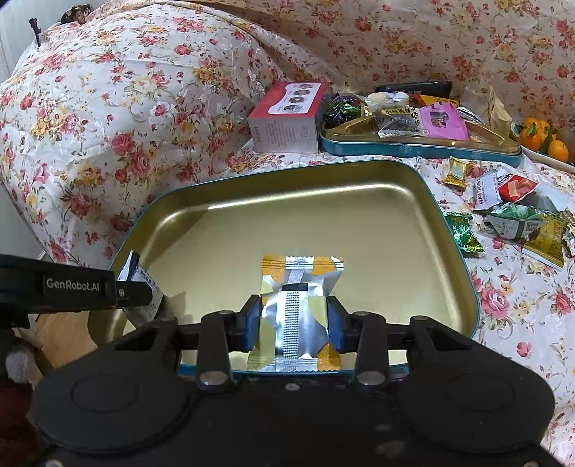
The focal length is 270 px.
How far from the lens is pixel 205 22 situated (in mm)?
322

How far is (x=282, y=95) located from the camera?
385 mm

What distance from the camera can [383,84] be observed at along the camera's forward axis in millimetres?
391

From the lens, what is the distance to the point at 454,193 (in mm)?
261

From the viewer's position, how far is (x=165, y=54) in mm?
275

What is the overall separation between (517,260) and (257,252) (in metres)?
0.254

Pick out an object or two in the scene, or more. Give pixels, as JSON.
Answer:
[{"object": "cloth", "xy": [520, 305]}]

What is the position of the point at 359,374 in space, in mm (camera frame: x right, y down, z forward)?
(16, 33, 57)

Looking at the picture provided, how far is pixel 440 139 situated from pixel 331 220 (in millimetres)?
185

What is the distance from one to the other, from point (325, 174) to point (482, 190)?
0.180 metres

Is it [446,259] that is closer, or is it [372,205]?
[446,259]

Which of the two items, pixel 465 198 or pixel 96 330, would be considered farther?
pixel 465 198

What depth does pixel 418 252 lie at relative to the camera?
0.218 m

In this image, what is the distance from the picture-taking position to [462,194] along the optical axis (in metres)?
0.261

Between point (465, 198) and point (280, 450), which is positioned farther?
point (465, 198)

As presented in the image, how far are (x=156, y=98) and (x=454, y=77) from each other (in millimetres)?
479

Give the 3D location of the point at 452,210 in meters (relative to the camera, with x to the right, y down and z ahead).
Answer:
(0.166, -0.027, 0.247)

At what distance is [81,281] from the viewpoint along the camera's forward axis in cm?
9.6
